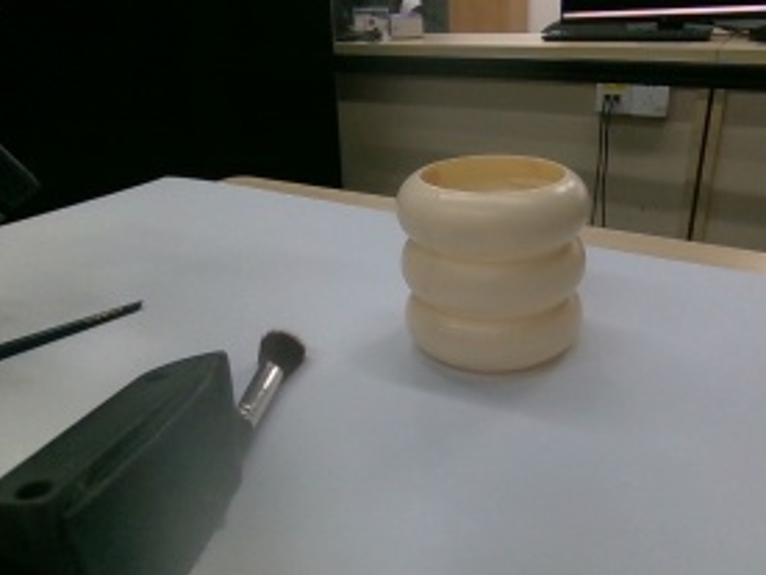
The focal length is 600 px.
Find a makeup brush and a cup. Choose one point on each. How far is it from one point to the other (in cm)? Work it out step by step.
Makeup brush: at (270, 365), depth: about 32.2 cm
Cup: at (495, 262), depth: about 29.7 cm
Gap in the image plane: about 13.0 cm
Depth gap = 32.2 - 29.7 = 2.5 cm
Total distance = sqrt(gap in the image plane^2 + depth gap^2) = sqrt(13.0^2 + 2.5^2) = 13.2 cm
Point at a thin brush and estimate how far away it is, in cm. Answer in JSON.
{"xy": [9, 345], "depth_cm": 36.8}
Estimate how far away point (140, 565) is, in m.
0.064
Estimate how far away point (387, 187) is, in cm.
187.2
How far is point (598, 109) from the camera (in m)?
1.496
